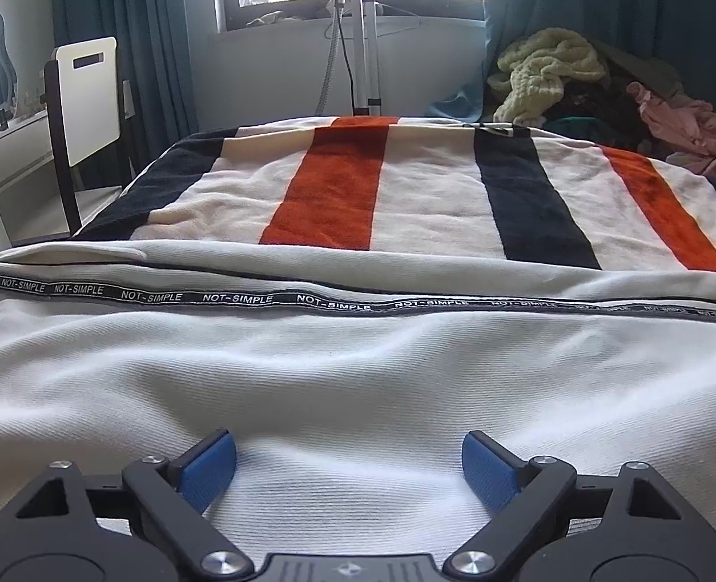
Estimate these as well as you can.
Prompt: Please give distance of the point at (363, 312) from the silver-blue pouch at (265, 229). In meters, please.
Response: I'd need a view that shows the silver-blue pouch, and this one doesn't.

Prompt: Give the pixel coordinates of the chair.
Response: (83, 105)

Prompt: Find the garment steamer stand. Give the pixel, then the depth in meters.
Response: (361, 36), 1.366 metres

